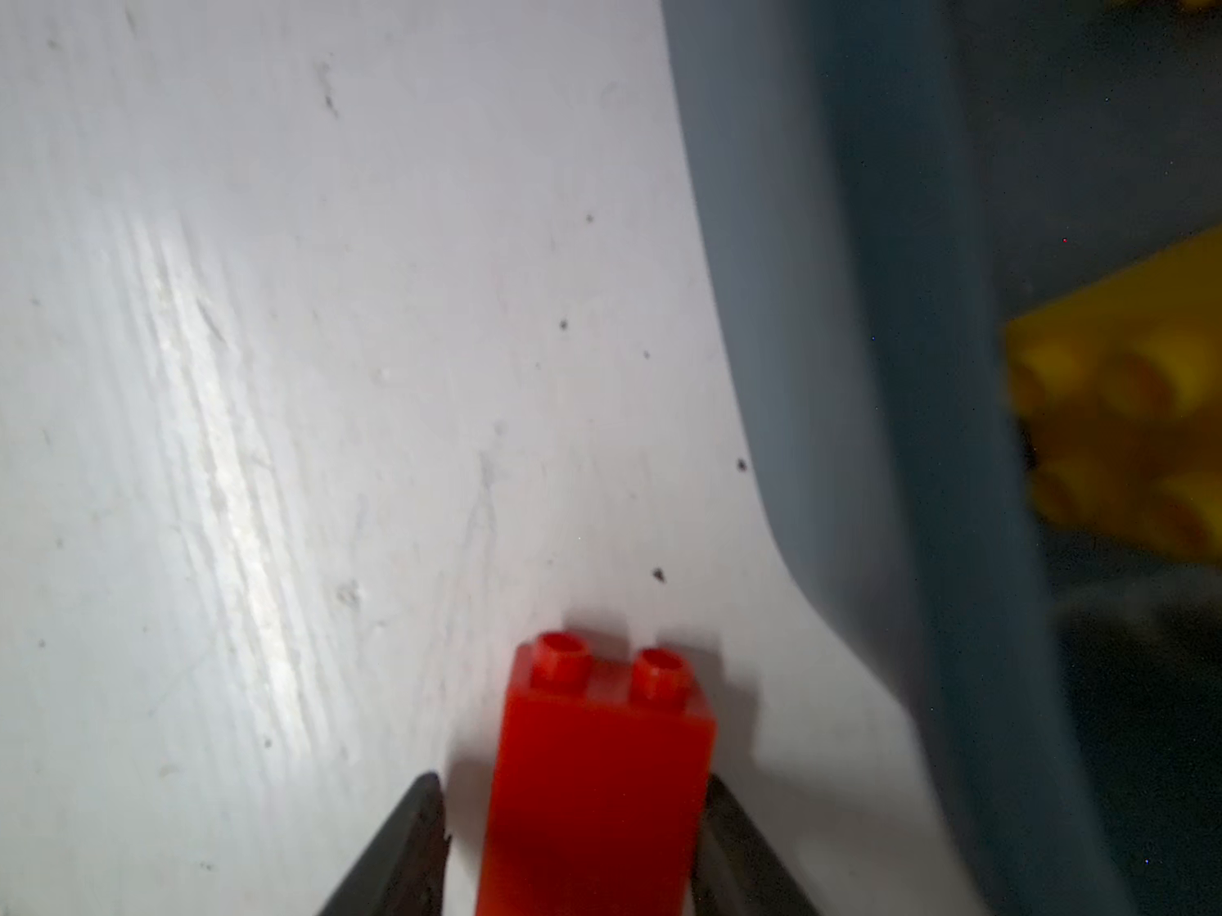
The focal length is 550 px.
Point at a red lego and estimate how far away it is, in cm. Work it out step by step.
Position in the image: (610, 728)
Edge pixels: (493, 777), (701, 812)
Apparent size = sqrt((701 - 493)^2 + (812 - 777)^2) = 211 px
True size: about 3.1 cm
Distance from the camera = focal length * true size / apparent size = 550 * 3.1 / 211 = 8.1 cm
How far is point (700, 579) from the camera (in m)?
0.096
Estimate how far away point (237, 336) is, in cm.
9.3
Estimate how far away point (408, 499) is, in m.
0.096
